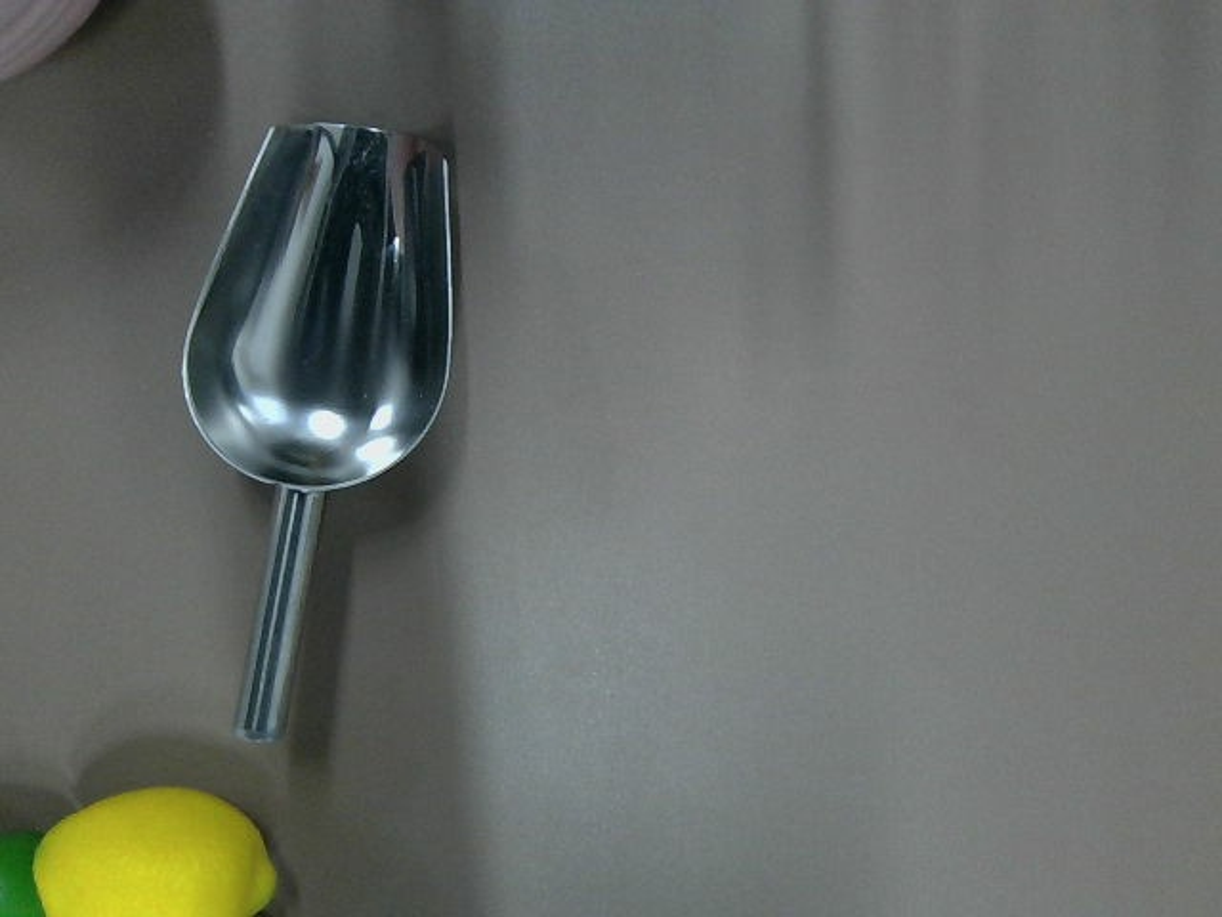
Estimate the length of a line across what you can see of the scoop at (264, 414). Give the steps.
True size: about 8.1 cm
Edges: (184, 385), (394, 461)
Size in pixels = sqrt((394 - 184)^2 + (461 - 385)^2) = 223 px
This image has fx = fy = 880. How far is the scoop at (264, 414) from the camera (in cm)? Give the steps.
Depth = focal length * true size / size in pixels = 880 * 8.1 / 223 = 32.0 cm
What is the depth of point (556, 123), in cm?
36.0
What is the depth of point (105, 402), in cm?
36.7
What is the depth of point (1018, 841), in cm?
39.3
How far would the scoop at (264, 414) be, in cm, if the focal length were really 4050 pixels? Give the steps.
Depth = focal length * true size / size in pixels = 4050 * 8.1 / 223 = 147.1 cm
